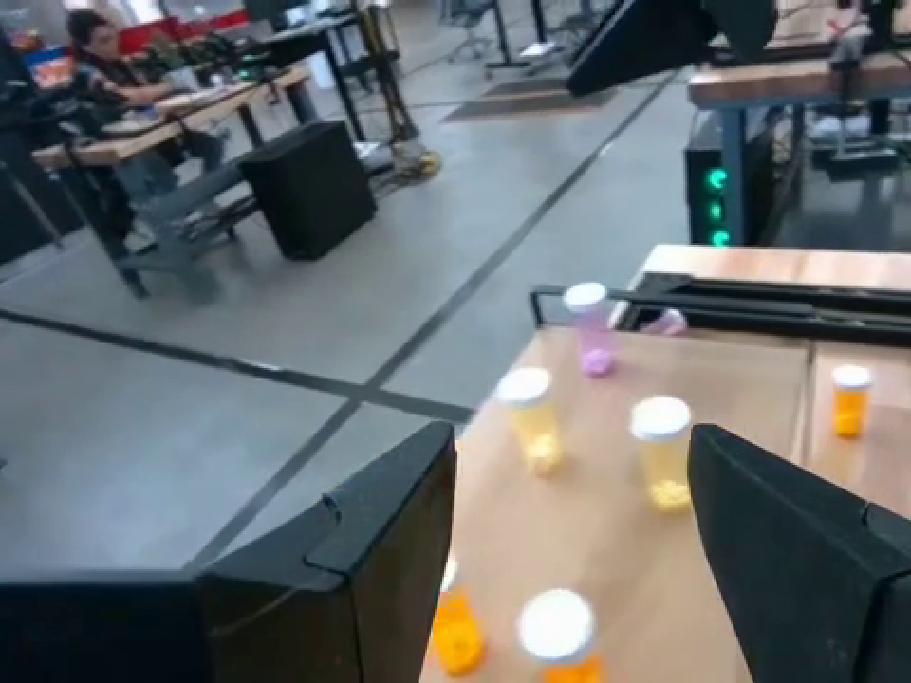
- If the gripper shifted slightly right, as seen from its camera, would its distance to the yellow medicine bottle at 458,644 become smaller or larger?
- larger
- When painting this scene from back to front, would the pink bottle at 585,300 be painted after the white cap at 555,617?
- no
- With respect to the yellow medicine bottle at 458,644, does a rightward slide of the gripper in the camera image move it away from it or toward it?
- away from it
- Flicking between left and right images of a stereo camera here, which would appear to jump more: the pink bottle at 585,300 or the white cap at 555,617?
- the white cap
